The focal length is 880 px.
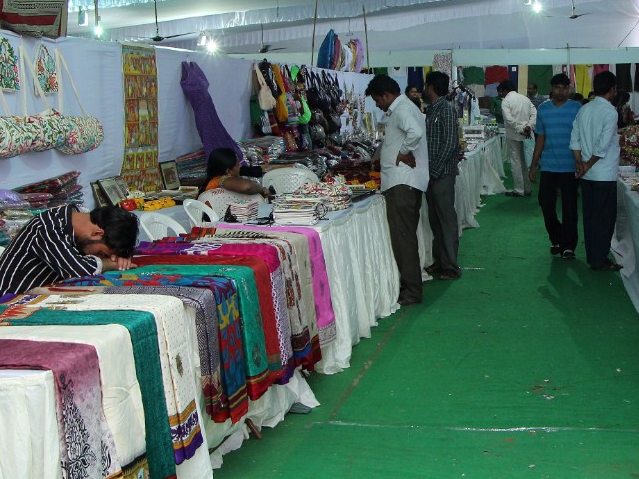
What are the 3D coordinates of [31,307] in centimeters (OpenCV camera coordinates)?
(-89, 21, 289)

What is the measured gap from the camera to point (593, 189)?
6.43 metres

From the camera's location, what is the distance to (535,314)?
5466mm

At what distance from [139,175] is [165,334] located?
9.79 feet

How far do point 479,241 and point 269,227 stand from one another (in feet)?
14.6

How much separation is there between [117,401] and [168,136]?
380cm

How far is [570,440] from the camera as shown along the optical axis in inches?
135

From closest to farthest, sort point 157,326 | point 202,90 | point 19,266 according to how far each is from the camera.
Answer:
point 157,326 → point 19,266 → point 202,90

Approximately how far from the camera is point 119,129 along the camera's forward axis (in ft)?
17.7

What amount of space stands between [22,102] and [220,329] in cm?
197

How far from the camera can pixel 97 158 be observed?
17.1 ft

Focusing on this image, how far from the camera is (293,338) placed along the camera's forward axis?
3.88 meters

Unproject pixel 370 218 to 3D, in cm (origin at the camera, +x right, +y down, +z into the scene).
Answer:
(33, -13, 562)

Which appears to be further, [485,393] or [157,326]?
[485,393]

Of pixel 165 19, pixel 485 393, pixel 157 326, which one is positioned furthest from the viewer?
pixel 165 19

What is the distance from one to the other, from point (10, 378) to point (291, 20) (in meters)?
17.5

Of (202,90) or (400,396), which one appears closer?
(400,396)

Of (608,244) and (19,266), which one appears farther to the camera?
(608,244)

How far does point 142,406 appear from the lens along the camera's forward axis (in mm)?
2595

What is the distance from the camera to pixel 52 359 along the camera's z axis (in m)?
2.31

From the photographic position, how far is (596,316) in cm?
533

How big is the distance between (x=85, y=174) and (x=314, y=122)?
3.54m

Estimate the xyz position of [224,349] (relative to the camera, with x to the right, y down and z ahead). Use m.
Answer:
(-0.33, 0.38, 3.16)
